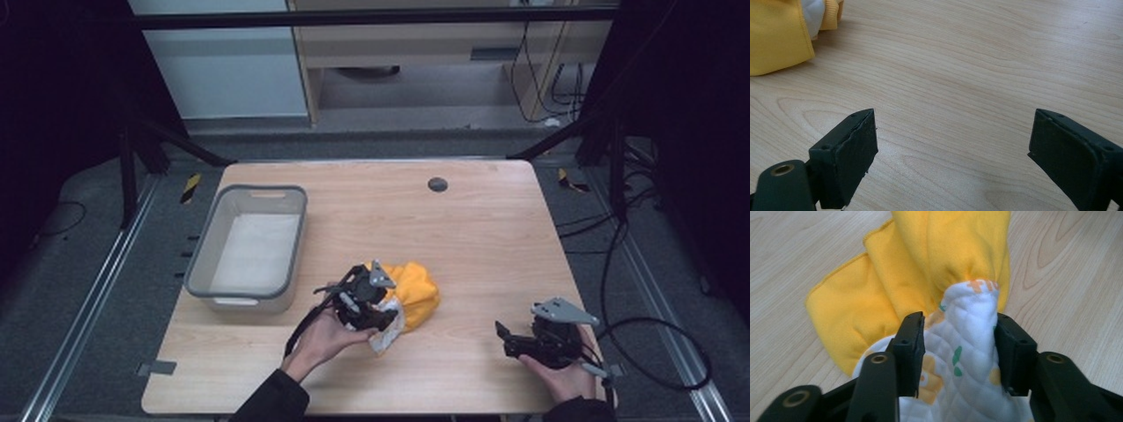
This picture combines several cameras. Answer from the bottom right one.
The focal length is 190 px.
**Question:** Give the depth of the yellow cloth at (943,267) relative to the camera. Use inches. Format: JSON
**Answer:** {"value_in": 3.4}

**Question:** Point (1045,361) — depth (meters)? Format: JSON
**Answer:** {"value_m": 0.068}

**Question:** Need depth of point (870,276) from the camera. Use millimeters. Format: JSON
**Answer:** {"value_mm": 149}

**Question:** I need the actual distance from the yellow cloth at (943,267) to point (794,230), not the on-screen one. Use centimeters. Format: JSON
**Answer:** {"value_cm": 20.5}

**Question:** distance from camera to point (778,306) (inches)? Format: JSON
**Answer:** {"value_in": 6.9}

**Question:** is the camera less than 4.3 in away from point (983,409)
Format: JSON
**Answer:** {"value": true}

